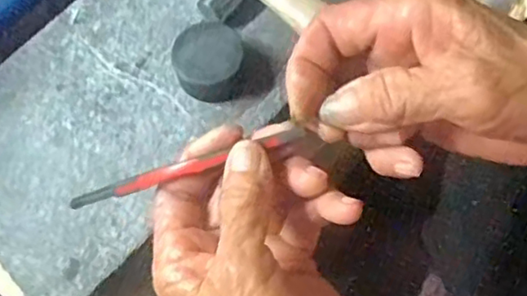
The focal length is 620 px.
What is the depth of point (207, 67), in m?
0.323
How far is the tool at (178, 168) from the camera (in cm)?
25.8
